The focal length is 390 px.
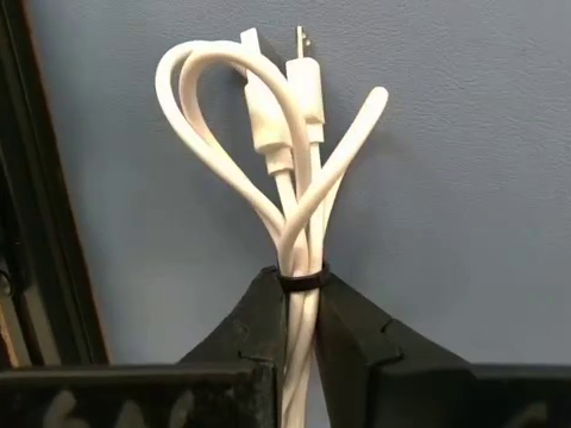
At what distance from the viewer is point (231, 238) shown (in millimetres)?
123

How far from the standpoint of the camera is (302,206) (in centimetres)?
8.6

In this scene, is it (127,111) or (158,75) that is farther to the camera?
(127,111)

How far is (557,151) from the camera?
97mm

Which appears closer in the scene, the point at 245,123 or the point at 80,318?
the point at 245,123

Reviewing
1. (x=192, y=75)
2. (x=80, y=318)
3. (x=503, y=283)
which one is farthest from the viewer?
(x=80, y=318)

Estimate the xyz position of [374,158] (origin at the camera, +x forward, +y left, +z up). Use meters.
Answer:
(0.107, -0.024, 0.015)

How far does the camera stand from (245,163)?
111 millimetres

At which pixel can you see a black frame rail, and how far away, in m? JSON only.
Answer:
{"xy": [35, 238], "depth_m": 0.123}

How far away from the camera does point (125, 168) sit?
0.124 meters

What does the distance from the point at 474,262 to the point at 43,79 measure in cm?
14.4

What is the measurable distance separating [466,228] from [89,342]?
5.42 inches

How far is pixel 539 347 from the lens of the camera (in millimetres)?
113

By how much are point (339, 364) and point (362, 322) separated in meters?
0.014

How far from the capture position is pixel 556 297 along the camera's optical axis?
10.8 cm

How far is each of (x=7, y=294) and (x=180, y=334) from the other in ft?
0.189

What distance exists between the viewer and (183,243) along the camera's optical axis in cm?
12.8

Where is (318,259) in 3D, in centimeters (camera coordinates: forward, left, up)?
(9.5, -0.8, -1.1)
